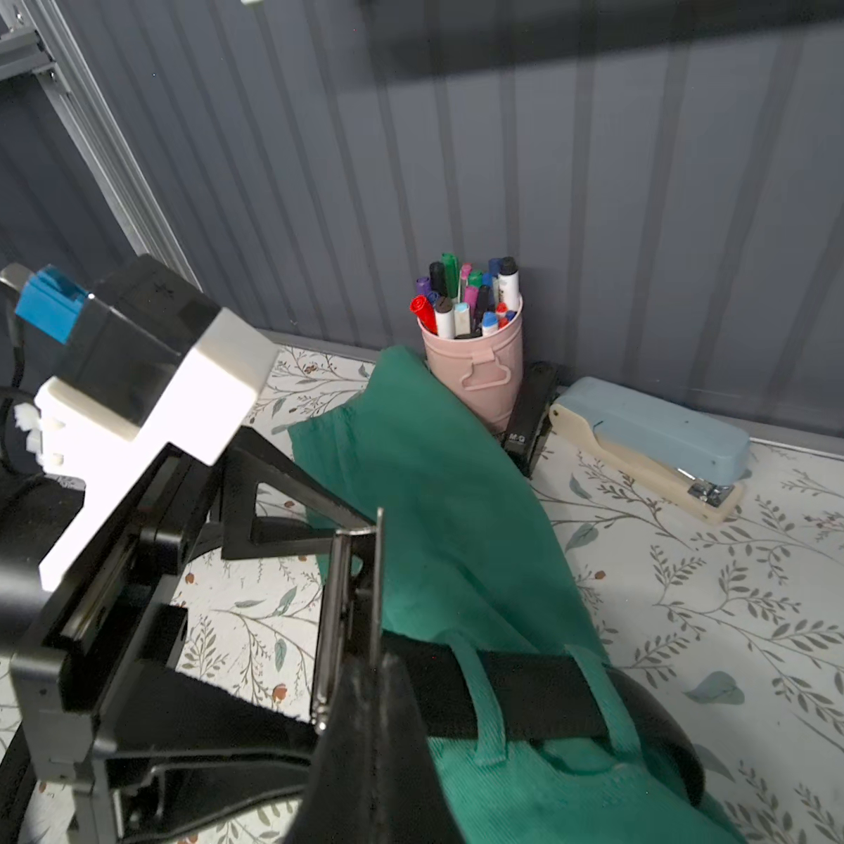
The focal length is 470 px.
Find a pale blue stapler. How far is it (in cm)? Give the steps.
Location: (682, 452)
Opposite edges: (634, 478), (668, 402)
Apparent size = sqrt((668 - 634)**2 + (478 - 402)**2) = 83 px
Actual size ~ 6.5 cm
Depth = focal length * actual size / apparent size = 470 * 6.5 / 83 = 36.8 cm
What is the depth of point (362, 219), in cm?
51.9
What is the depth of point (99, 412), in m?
0.123
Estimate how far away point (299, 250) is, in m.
0.601
